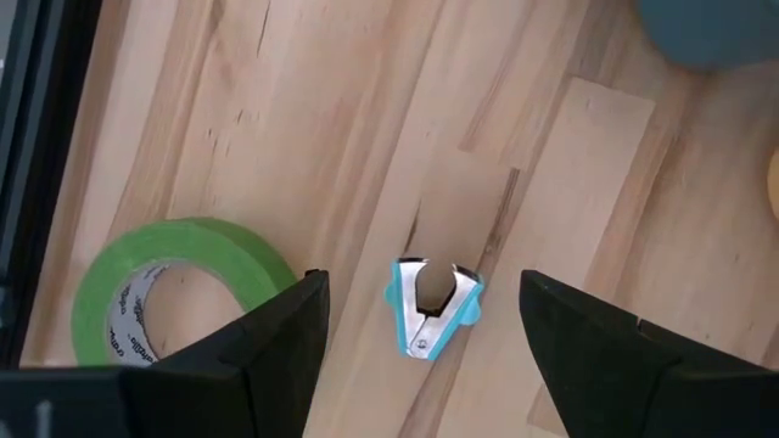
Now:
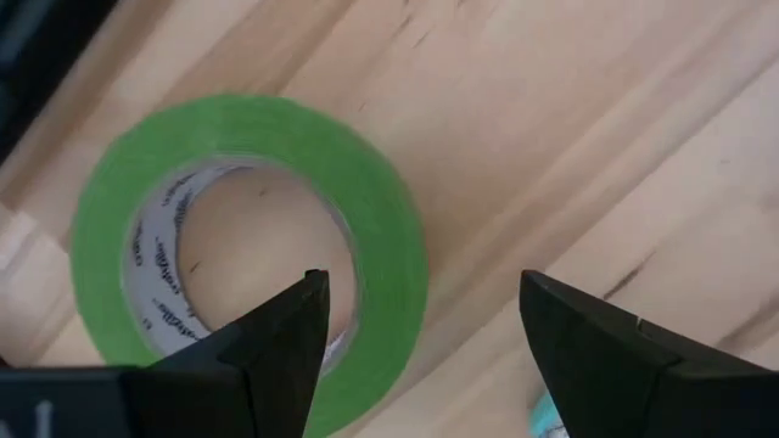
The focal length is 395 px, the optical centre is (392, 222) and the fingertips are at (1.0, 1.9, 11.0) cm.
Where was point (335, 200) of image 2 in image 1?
[216, 269]
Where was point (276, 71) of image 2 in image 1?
[159, 203]
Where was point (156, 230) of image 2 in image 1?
[125, 330]
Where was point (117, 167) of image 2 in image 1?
[85, 301]
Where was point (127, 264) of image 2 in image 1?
[114, 356]
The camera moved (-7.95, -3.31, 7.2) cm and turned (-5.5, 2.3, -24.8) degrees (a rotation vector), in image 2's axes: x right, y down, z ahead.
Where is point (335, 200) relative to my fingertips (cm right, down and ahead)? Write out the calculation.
Match in image 1: (216, 269)
Lens distortion: small
Corrected for the turn = (216, 269) rotated by (5.5, -2.3, 24.8) degrees = (201, 149)
Disparity in x = 201 - 335 = -134 px
Pixels from centre = 201 - 392 = -191 px
Depth = (focal length * move right - pixels from centre * move ahead) / disparity = (395 * (-7.95) - (-191) * 7.2) / (-134) = (-3140.25 - (-1375.2)) / (-134) = -1765.05 / (-134) = 13.2 cm
Right of the camera = (x - centre x) * depth / focal length = (335 - 392) * 13.2 / 395 = -1.9 cm
Down from the camera = (y - centre y) * depth / focal length = (200 - 222) * 13.2 / 395 = -0.7 cm
Offset = (right, down, depth) - fingertips = (-1.9, -0.7, 13.2) - (1.0, 1.9, 11.0) = (-2.9, -2.6, 2.2) cm
Is that point where the fingertips would close? no
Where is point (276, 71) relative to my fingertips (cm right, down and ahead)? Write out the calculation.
Match in image 1: (159, 203)
Lens distortion: small
Corrected for the turn = (159, 203) rotated by (5.5, -2.3, 24.8) degrees = (172, 61)
Disparity in x = 172 - 276 = -104 px
Pixels from centre = 172 - 392 = -220 px
Depth = (focal length * move right - pixels from centre * move ahead) / disparity = (395 * (-7.95) - (-220) * 7.2) / (-104) = (-3140.25 - (-1584)) / (-104) = -1556.25 / (-104) = 15.0 cm
Right of the camera = (x - centre x) * depth / focal length = (276 - 392) * 15.0 / 395 = -4.4 cm
Down from the camera = (y - centre y) * depth / focal length = (71 - 222) * 15.0 / 395 = -5.7 cm
Offset = (right, down, depth) - fingertips = (-4.4, -5.7, 15.0) - (1.0, 1.9, 11.0) = (-5.4, -7.6, 4.0) cm
Is that point where the fingertips would close? no
